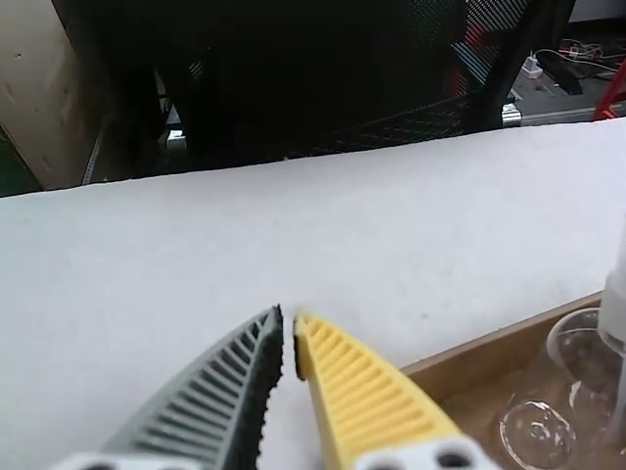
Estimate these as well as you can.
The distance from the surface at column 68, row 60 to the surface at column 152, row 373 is 167.0cm.
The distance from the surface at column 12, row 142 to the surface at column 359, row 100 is 106.7cm.
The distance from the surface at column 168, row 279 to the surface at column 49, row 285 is 9.5cm.
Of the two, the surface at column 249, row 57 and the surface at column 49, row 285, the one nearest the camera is the surface at column 49, row 285.
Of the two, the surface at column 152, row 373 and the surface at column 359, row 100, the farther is the surface at column 359, row 100.
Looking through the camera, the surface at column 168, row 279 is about 34.4cm away.
